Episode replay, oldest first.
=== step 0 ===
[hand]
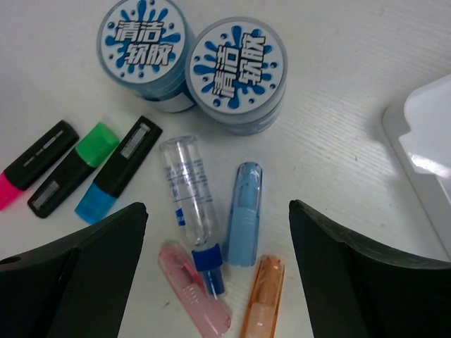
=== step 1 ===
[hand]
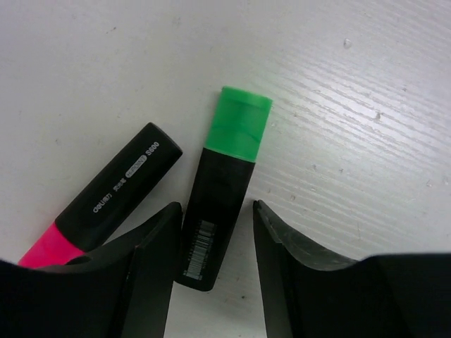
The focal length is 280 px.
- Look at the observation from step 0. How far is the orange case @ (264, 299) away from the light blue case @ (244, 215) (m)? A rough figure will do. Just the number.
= 0.07
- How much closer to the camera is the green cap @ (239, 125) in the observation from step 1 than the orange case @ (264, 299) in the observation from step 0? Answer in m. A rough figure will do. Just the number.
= 0.09
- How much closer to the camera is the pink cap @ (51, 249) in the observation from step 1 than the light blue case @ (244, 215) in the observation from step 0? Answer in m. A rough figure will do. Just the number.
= 0.08
